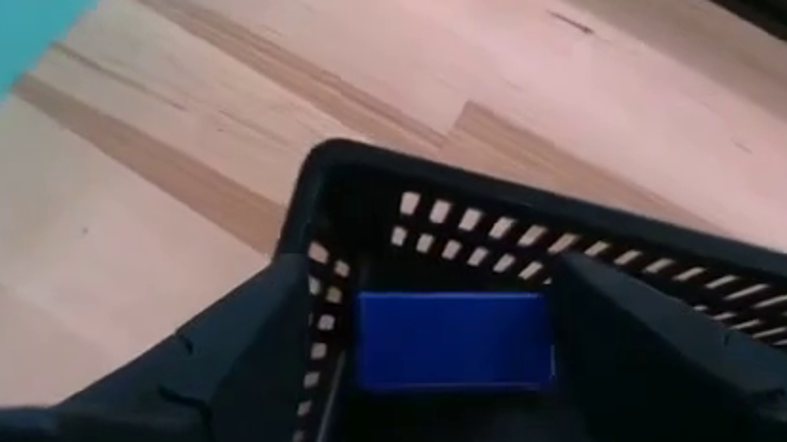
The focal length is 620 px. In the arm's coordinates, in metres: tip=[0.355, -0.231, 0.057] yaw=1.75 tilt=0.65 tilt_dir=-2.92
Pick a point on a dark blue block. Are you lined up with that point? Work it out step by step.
Dark blue block: pixel (441, 340)
Going straight down, the gripper lands at: (443, 274)
Gap right in the image ≈ -0.001 m
Gap up in the image ≈ -0.011 m
Image right, in the arm's axes = (cos(yaw), sin(yaw)) = (cos(1.75), sin(1.75)) = (-0.178, 0.984)
Image up, in the arm's axes = (-sin(yaw), cos(yaw)) = (-0.984, -0.178)
Move = gap right × image right + gap up × image up = -0.001 × (-0.178, 0.984) + (-0.011) × (-0.984, -0.178) = (0.011, 0.001) m
Target = tip + move = (0.355, -0.231) + (0.011, 0.001) = (0.366, -0.230) m
Distance to move = √(0.011² + 0.001²) = 0.011 m
Lined up (within 0.02 m)? 0.011 < 0.02, so yes
